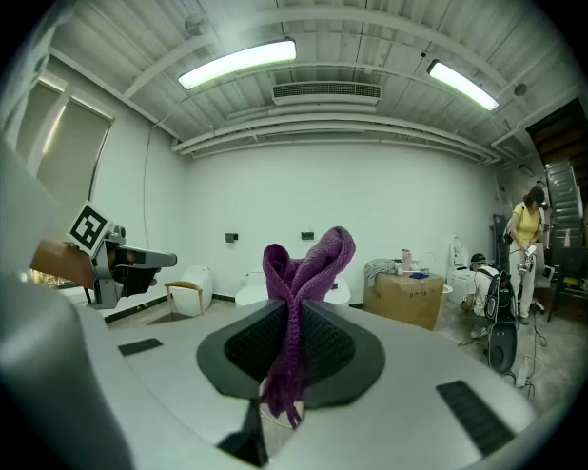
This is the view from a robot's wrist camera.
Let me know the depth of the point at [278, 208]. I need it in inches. 77.5 inches.
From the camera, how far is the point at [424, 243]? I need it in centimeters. 165.6 centimeters.
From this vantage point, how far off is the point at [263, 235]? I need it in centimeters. 200.0 centimeters.
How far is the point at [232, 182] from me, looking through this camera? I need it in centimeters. 206.3 centimeters.
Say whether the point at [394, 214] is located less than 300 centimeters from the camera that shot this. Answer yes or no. Yes.
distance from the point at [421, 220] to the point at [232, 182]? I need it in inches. 113.8 inches.
